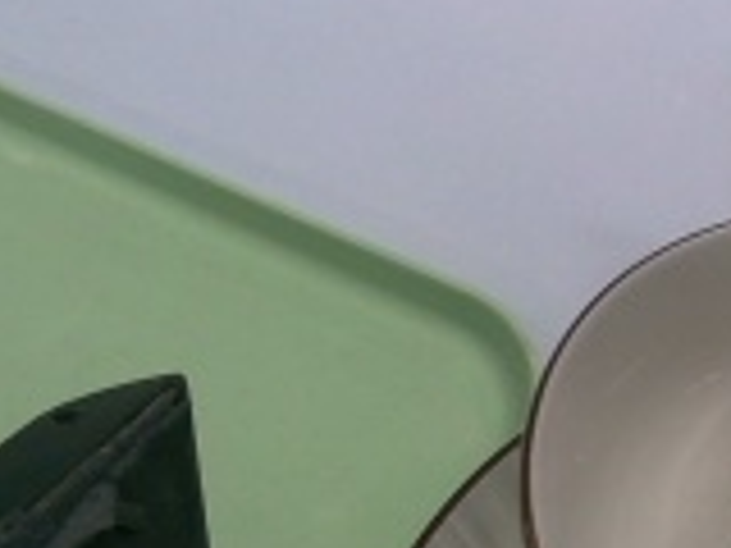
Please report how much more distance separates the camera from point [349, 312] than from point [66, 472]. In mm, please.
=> About 182 millimeters
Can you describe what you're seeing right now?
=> I see part of a light green tray on a pale surface, with a dark green object at the lower left and two greyish, dark-rimmed dishes at the lower right.
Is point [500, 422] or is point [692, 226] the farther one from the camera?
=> Point [692, 226]
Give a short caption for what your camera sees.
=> Green tray and dark-rimmed dishes
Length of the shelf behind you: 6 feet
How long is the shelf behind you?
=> The shelf behind me is 6 feet long.
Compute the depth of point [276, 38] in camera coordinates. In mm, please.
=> About 353 millimeters
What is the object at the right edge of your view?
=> It's a round greyish dish with a thin dark rim, like a bowl or plate.
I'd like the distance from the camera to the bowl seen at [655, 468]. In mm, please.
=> About 177 millimeters
